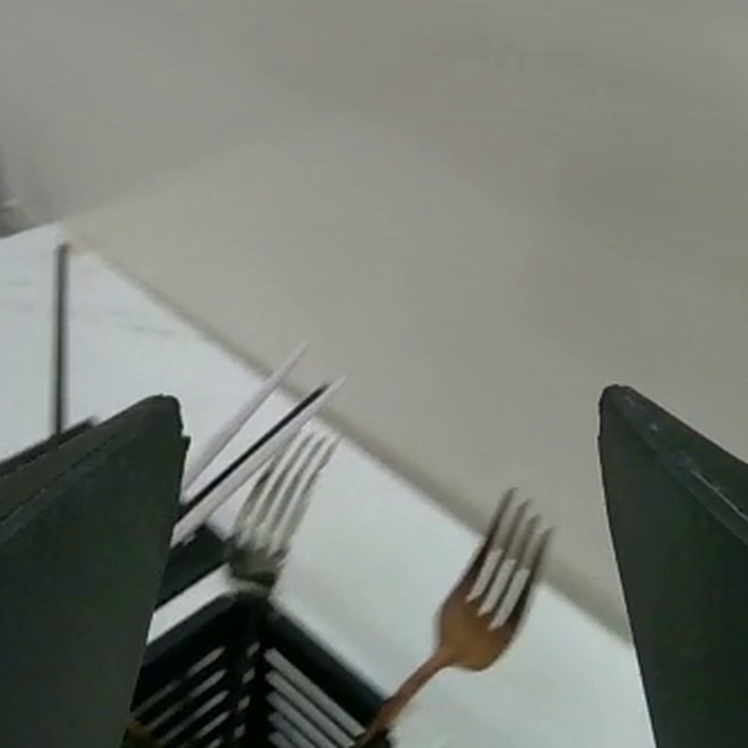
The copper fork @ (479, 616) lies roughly 15.0 centimetres from the fingertips.
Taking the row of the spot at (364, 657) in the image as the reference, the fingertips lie above it.
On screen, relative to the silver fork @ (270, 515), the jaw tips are higher.
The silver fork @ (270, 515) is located 18.5 centimetres from the end effector's fingertips.
